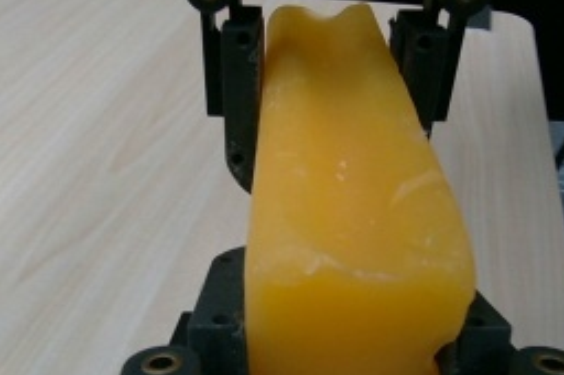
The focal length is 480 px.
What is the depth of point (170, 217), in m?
0.26
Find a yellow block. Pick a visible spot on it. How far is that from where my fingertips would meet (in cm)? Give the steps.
Where the fingertips would meet: pixel (329, 283), depth ≈ 11.4 cm
Yellow block: pixel (351, 274), depth ≈ 6.5 cm
Ahead = object depth − fingertip depth = 6.5 − 11.4 = -4.9 cm
Right of the fingertips ≈ -0.1 cm
Down from the fingertips ≈ -0.4 cm
Total distance = √(ahead² + right² + down²) = √((-4.9)² + (-0.1)² + (-0.4)²) = 4.9 cm
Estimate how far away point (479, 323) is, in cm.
7.4
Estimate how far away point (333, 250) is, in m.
0.07
